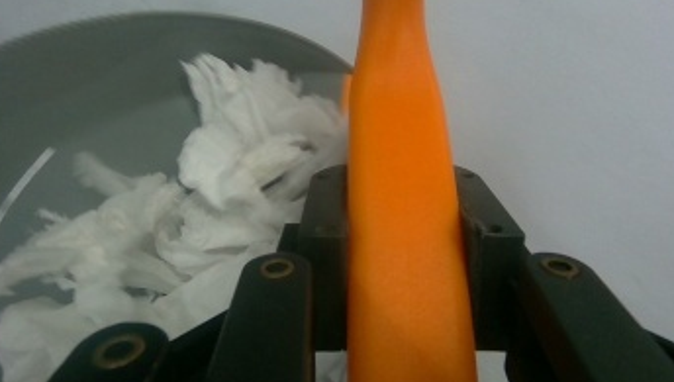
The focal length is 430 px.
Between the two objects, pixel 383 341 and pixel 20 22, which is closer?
pixel 383 341

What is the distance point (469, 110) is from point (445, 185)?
10.4 cm

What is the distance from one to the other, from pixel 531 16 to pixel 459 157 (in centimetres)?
9.4

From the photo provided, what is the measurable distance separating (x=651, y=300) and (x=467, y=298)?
0.11 metres

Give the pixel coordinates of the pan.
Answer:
(59, 49)

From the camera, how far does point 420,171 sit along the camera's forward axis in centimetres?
9.0

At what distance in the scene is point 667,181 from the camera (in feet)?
0.54

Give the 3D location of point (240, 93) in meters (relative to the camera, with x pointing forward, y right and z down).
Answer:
(0.181, -0.041, -0.042)

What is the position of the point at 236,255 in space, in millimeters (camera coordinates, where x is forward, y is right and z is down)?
(151, -35, 23)

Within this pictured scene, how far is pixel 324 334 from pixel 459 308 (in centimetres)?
2.5

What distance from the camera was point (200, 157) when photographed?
6.58 inches

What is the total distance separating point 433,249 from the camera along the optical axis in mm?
81

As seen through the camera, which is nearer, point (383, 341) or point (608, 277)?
point (383, 341)

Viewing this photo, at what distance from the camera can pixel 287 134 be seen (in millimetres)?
172

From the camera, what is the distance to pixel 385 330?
7.4cm

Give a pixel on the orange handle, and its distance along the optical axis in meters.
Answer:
(400, 138), 0.094 meters

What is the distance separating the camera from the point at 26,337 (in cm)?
12.9

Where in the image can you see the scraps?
(194, 216)

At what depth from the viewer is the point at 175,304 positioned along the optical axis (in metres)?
0.14

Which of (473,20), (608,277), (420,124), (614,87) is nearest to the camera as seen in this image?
(420,124)
